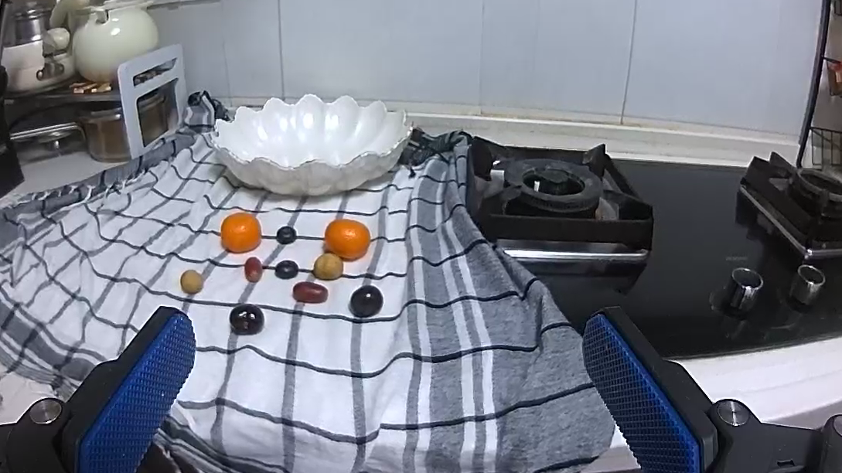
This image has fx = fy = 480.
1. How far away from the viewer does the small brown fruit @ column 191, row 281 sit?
roughly 0.413 m
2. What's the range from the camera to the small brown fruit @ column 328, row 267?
roughly 0.441 m
